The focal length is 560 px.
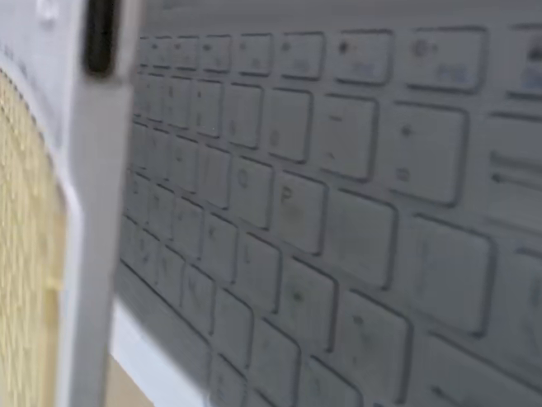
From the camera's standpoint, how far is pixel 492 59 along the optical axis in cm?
11.3

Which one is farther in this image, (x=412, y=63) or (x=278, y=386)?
(x=278, y=386)

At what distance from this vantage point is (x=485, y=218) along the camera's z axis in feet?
0.38

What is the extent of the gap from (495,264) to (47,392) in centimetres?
7.9

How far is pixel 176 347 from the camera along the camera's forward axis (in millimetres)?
204

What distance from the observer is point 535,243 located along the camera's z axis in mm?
110

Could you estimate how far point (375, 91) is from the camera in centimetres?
13.2

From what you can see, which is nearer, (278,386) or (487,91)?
(487,91)

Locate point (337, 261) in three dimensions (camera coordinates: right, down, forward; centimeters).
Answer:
(1.3, 1.1, 14.3)

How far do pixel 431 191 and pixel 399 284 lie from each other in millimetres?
19

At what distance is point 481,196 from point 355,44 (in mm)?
40

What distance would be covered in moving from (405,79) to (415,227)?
0.03 m

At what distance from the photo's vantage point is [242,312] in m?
0.17

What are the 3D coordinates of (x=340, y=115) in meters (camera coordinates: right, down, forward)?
(0.014, -0.019, 0.140)

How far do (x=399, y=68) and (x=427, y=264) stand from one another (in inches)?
1.41

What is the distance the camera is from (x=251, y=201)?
0.551 feet

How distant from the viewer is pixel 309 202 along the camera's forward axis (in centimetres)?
14.9

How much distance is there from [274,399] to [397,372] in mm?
42

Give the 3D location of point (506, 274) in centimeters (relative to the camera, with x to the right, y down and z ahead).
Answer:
(3.5, 1.0, 11.4)

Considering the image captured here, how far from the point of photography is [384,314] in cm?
13.3
